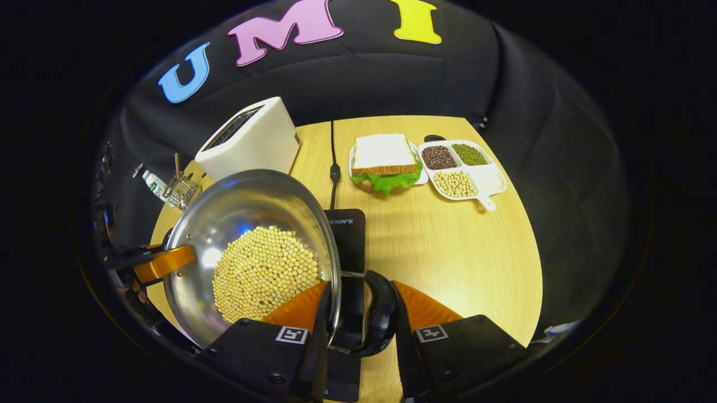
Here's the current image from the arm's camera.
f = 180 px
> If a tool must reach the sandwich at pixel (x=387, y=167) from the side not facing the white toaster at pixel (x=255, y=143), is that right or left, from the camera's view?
right
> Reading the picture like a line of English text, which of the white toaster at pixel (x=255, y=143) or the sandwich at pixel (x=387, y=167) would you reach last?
the sandwich
